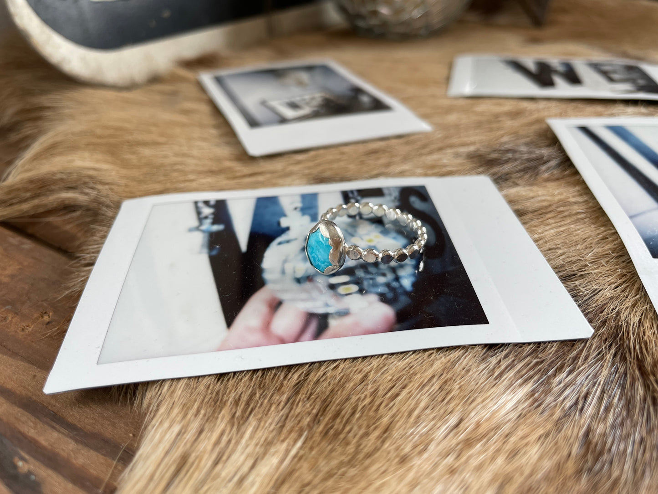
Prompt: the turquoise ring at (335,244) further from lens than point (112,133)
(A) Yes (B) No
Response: B

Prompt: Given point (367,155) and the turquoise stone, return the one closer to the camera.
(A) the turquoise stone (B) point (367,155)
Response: A

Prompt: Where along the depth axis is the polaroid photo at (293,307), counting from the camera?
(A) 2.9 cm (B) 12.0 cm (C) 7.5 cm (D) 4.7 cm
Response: B

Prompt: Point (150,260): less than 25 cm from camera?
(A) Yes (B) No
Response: A

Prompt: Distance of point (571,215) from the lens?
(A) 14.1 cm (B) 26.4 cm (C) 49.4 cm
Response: A

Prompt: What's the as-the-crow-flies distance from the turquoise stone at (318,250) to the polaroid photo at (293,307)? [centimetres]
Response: 1.2 cm

